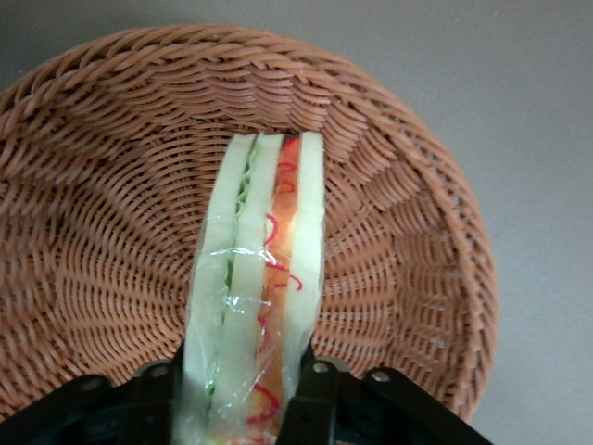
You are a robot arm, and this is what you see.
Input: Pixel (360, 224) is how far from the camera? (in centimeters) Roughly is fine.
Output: I'd estimate 21 cm.
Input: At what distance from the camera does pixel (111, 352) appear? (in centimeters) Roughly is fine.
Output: It's about 23 cm away.
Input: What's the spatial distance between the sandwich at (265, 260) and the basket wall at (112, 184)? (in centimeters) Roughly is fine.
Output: Looks like 13 cm.
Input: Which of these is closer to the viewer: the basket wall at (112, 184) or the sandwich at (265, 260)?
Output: That would be the sandwich.
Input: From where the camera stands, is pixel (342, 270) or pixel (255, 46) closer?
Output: Pixel (255, 46), it seems.
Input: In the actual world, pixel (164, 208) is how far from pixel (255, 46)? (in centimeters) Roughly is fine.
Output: The distance is about 11 cm.
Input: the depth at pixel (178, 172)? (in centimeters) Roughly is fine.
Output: I'd say 21 cm.
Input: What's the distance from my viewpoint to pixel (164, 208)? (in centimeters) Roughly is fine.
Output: Pixel (164, 208) sits about 21 cm away.
